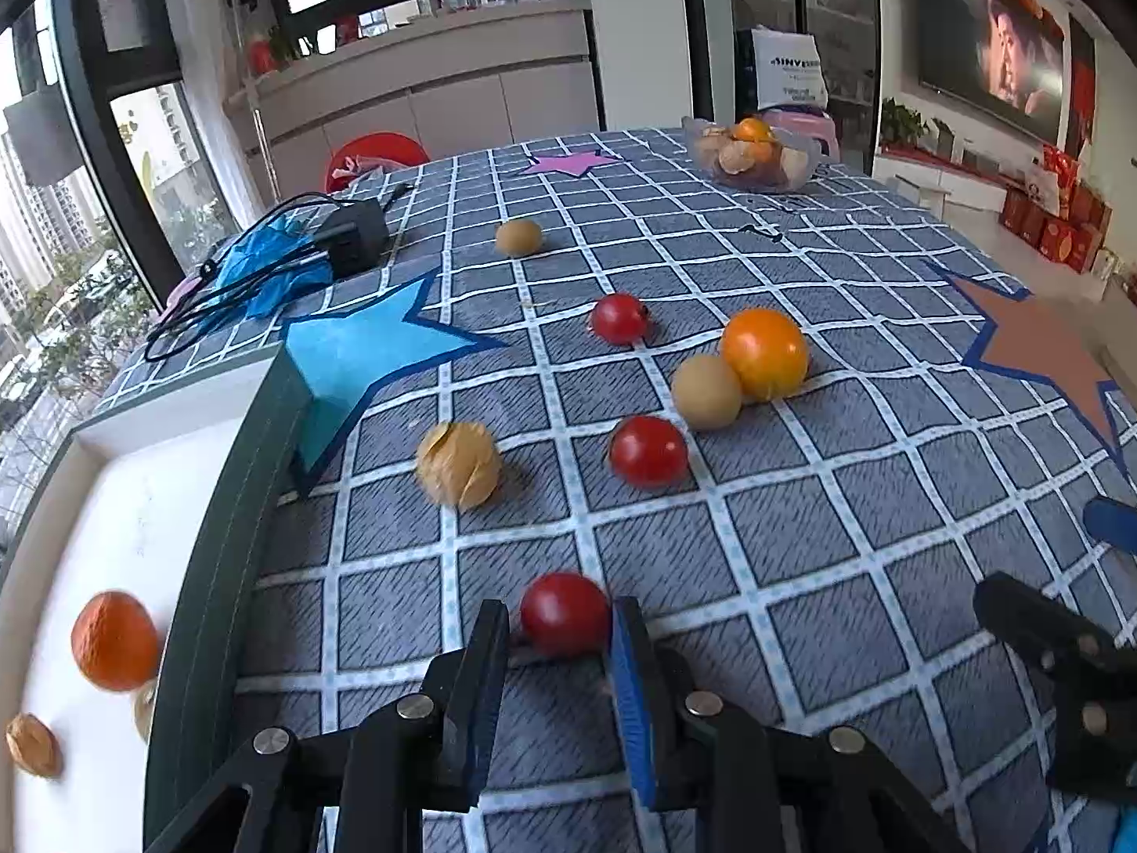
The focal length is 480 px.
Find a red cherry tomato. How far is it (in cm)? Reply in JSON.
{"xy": [565, 624], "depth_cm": 11.3}
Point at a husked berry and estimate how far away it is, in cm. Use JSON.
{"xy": [459, 464], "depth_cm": 14.4}
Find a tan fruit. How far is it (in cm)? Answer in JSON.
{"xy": [706, 390], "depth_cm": 15.3}
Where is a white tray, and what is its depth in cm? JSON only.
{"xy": [224, 507], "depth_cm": 13.7}
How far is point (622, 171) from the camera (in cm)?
37.5
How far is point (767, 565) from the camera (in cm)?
13.1
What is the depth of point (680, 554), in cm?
13.9
